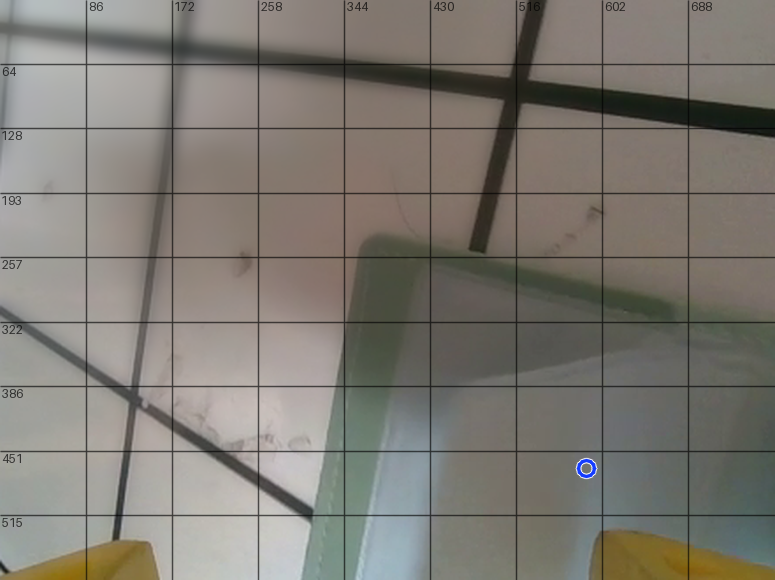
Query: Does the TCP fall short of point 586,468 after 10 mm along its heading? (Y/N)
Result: Y
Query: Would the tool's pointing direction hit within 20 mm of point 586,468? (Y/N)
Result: N
